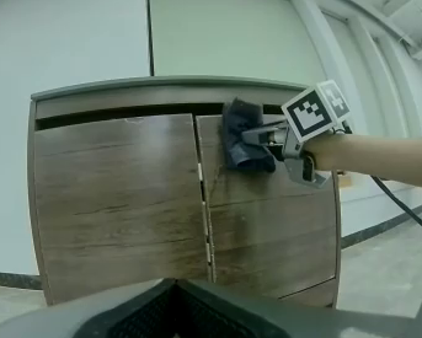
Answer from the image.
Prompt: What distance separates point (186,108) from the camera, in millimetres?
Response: ~404 millimetres

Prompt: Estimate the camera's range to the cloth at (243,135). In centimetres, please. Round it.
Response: ~38 centimetres

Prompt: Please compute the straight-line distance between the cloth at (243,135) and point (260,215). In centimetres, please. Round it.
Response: ~17 centimetres

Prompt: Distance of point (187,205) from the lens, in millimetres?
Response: ~365 millimetres

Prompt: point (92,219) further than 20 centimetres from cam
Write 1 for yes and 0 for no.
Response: 1

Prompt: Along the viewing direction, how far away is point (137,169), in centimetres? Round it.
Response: ~35 centimetres

